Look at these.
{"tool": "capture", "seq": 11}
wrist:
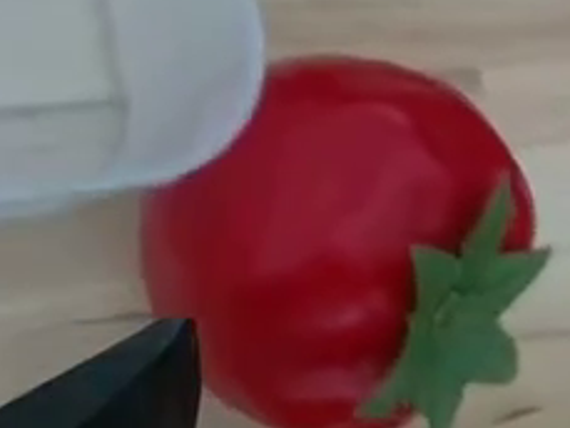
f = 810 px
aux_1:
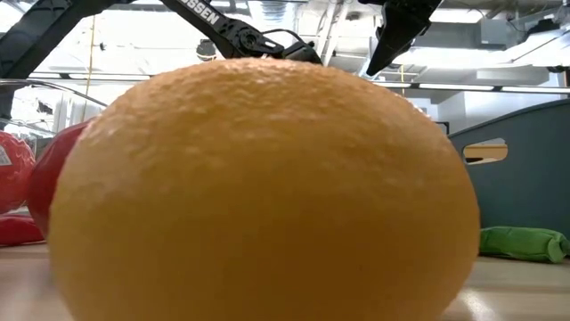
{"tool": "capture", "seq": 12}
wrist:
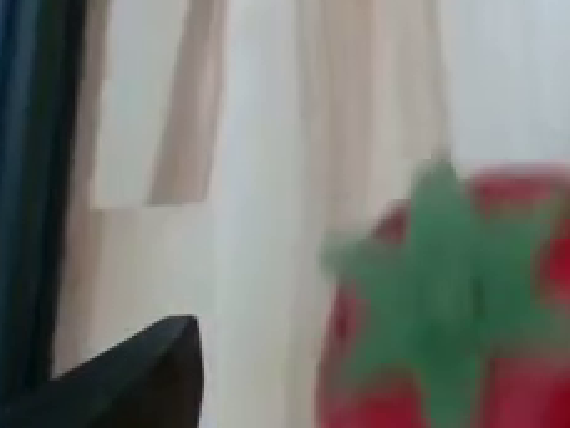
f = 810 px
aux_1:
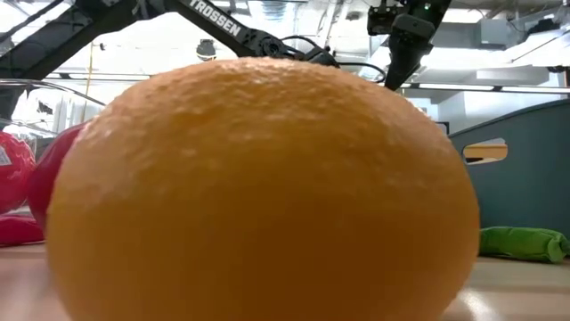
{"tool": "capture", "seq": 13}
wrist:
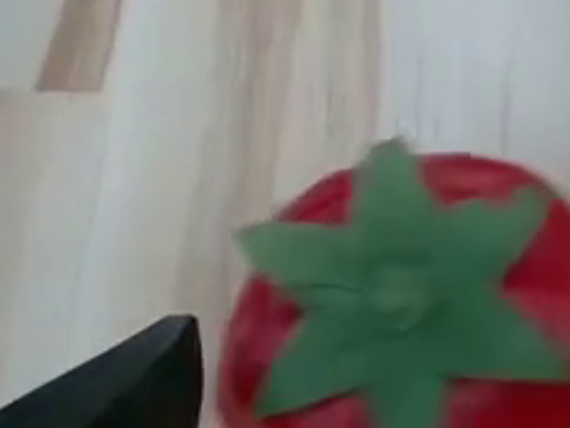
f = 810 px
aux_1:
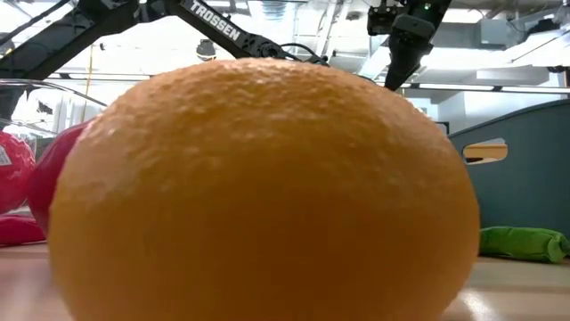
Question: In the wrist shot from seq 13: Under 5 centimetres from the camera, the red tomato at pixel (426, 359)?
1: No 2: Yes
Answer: 1

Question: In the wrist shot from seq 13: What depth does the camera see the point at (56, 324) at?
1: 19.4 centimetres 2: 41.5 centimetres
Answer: 1

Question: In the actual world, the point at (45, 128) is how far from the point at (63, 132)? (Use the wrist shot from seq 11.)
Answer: 0.3 centimetres

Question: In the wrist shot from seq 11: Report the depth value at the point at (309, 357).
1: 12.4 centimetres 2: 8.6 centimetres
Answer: 1

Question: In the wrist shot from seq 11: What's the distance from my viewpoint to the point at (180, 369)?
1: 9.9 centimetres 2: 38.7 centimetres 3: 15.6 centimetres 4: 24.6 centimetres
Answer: 1

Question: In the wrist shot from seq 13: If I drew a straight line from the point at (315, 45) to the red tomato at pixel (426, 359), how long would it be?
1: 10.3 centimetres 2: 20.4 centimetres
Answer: 1

